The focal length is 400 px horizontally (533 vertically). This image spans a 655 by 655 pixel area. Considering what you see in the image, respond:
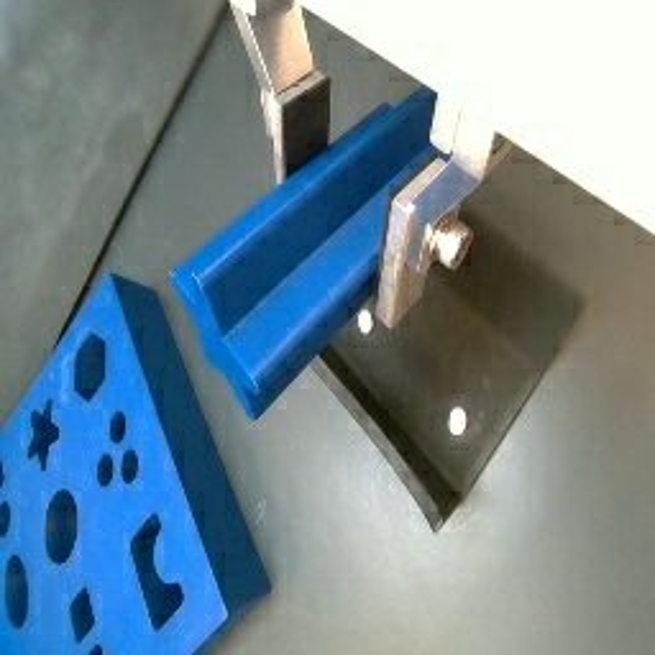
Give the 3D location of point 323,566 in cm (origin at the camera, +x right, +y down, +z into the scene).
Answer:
(0.3, 12.0, 27.0)

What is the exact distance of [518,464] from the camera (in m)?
0.228

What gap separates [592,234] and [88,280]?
0.449m

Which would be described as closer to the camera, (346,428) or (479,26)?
(479,26)

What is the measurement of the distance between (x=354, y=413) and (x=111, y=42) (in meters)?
0.349

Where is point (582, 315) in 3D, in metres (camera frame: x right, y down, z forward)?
(0.148, -0.006, 0.224)

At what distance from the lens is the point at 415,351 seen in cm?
25.6

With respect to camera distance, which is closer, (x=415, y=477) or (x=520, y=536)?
(x=415, y=477)

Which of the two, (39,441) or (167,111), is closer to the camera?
(39,441)

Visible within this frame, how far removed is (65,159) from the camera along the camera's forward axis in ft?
1.258

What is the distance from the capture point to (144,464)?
28.7cm

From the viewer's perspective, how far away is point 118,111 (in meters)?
0.383

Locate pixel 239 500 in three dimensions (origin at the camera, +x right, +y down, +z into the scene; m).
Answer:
(-0.062, 0.098, 0.306)

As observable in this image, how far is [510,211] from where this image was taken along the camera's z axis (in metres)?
0.248

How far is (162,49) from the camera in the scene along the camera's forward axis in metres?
0.378

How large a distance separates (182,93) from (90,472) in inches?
11.00

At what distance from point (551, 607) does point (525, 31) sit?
0.228 metres

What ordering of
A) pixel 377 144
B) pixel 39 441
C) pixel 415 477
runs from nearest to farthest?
pixel 377 144
pixel 415 477
pixel 39 441

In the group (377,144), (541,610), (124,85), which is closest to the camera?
(377,144)

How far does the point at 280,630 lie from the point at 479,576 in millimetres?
139

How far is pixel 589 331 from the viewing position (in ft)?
0.727

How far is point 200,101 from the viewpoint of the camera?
1.267ft

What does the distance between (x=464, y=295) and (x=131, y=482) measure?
25.1 centimetres
